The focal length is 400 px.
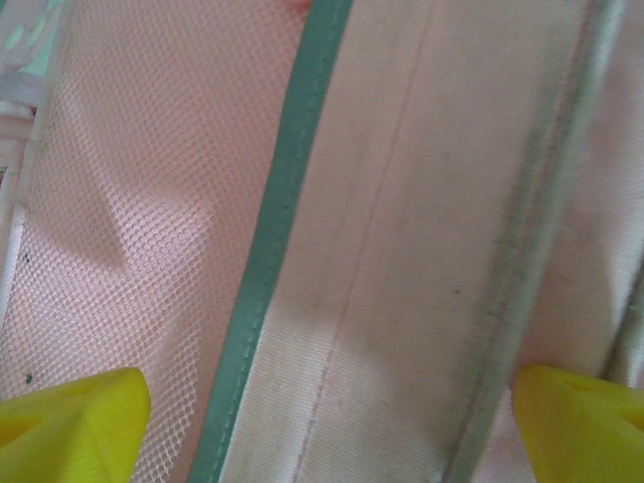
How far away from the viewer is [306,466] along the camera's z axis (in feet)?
0.35

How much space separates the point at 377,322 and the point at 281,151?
0.175 feet

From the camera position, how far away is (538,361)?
0.09 meters

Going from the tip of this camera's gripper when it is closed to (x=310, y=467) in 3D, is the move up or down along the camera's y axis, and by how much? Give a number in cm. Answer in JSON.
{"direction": "down", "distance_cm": 2.6}

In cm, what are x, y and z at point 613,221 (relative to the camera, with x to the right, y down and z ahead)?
(6.5, -0.4, 8.7)

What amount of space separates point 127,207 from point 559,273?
0.12 metres

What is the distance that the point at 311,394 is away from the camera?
0.11m

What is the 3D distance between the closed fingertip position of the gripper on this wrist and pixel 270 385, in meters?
0.03

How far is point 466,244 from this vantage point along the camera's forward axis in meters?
0.10

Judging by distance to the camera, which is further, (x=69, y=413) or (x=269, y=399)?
(x=269, y=399)

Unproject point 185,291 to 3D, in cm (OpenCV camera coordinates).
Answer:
(-4.2, 1.5, 12.0)

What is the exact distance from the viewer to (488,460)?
0.09 meters

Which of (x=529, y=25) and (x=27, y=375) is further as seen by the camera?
(x=27, y=375)

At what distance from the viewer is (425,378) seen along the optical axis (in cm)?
9.9

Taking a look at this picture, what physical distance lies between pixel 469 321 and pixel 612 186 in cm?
4.4

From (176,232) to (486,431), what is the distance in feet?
0.33

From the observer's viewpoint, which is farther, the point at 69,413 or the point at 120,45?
the point at 120,45

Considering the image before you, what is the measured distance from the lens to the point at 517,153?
0.306 feet

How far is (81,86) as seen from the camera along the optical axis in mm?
129

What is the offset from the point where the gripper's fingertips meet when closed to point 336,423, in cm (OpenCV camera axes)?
(0.2, 1.3, 1.1)

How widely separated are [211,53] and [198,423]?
112mm

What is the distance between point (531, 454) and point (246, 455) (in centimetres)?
7.6

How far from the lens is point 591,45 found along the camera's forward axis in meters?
0.09

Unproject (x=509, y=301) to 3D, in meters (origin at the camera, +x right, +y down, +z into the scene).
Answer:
(0.044, 0.014, 0.093)

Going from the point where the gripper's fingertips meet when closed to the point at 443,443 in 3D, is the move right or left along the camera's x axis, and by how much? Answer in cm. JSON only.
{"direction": "right", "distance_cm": 2.8}
